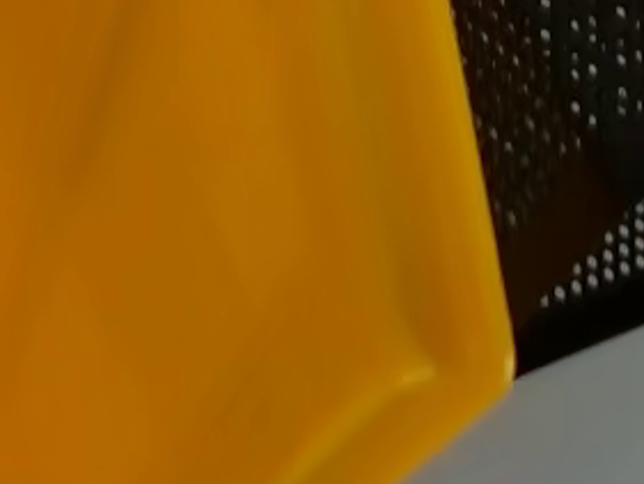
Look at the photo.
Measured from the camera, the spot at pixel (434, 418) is 0.136 m away.
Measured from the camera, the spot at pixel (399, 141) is 0.125 m away.
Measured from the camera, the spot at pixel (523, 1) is 0.152 m away.
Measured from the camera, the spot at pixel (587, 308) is 0.208 m away.
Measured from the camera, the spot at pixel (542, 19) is 0.151 m away.
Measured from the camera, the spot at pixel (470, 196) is 0.126 m away.
